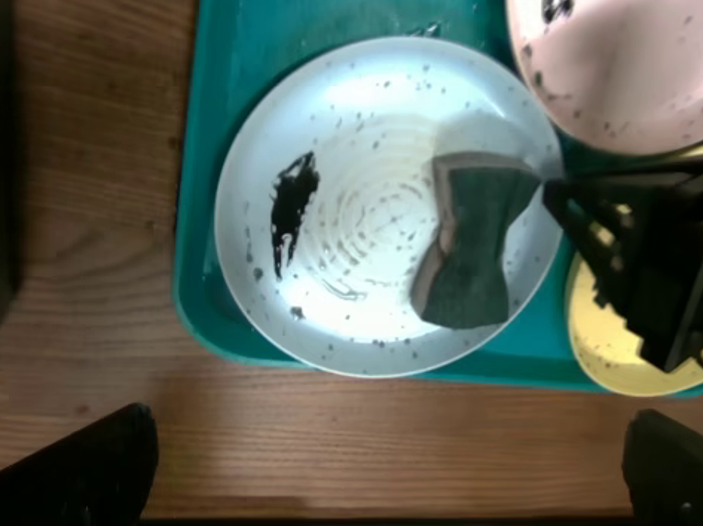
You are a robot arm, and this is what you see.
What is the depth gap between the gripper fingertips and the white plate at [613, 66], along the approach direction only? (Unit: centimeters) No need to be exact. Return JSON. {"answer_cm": 21}
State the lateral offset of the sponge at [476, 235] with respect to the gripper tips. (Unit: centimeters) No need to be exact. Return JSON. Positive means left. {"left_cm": -4}
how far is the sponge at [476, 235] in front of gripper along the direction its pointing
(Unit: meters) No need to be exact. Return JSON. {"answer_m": 0.16}
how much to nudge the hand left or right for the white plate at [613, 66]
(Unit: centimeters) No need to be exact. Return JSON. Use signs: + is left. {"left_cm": -12}
